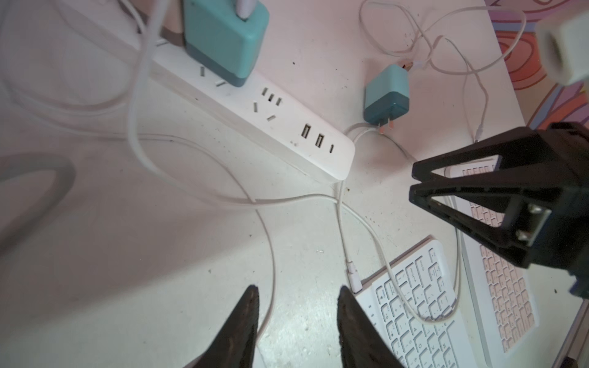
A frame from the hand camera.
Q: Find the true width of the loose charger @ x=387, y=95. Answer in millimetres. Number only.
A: 45
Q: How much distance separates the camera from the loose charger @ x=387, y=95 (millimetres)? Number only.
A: 205
